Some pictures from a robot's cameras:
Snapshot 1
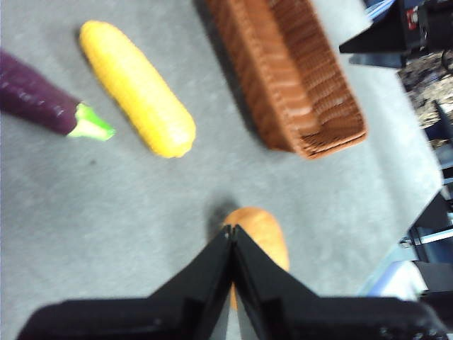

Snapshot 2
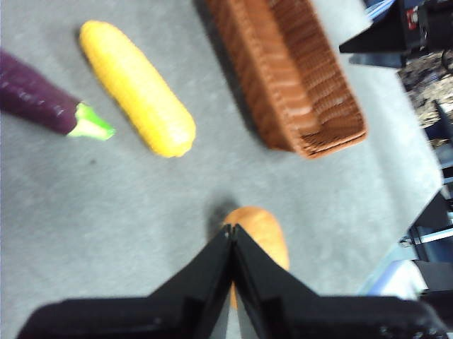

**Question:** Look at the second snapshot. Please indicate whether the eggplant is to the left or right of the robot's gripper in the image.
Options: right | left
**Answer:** left

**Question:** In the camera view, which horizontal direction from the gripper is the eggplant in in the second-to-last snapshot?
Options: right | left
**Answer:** left

